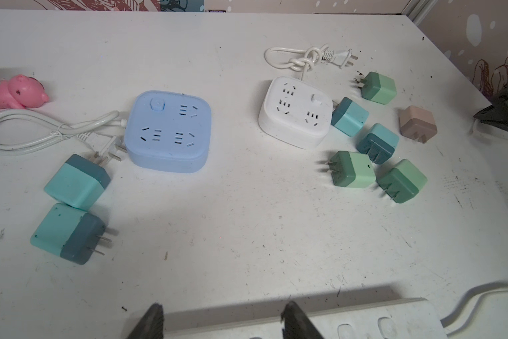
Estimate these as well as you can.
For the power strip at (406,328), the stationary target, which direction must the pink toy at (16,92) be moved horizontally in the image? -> Right
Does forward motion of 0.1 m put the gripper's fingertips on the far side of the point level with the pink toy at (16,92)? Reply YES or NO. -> NO
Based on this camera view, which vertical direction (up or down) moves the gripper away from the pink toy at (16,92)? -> Down
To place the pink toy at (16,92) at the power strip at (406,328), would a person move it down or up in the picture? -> Down
